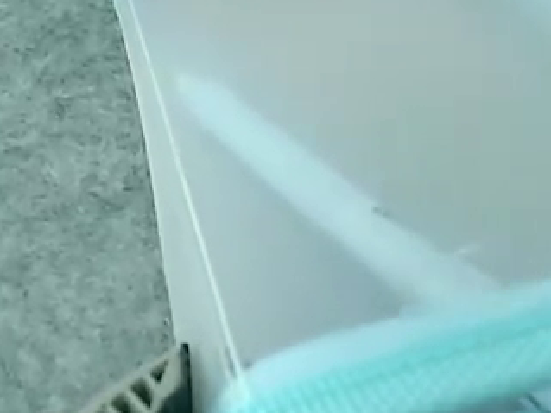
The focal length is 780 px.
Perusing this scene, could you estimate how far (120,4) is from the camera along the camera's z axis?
0.25 metres

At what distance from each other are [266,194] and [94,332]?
0.06 meters

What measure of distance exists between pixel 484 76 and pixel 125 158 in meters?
0.11

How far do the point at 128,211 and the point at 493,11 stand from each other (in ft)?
0.43

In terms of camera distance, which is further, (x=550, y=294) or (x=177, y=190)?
(x=177, y=190)

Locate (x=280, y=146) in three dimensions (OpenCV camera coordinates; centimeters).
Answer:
(0.1, -1.5, 20.1)

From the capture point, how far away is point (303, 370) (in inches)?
3.98

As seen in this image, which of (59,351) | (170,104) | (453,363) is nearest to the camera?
(453,363)

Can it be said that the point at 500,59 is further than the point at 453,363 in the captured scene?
Yes

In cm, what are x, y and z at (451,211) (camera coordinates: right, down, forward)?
(4.6, 0.1, 20.3)

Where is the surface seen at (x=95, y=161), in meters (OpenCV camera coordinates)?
(-0.051, -0.013, 0.224)

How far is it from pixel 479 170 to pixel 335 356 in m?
0.12

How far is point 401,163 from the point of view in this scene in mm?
213

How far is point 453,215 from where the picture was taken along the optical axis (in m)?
0.20

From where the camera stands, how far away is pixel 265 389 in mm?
100

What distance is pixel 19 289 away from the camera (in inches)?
7.97

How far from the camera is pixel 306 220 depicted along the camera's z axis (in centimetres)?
18.3

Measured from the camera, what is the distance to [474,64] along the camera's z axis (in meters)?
0.23

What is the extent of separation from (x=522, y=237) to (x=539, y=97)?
1.88 inches

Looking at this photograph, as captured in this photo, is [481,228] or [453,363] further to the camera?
[481,228]

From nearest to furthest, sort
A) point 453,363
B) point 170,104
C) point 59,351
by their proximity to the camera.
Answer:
point 453,363 < point 59,351 < point 170,104

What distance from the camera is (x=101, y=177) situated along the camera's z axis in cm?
22.1
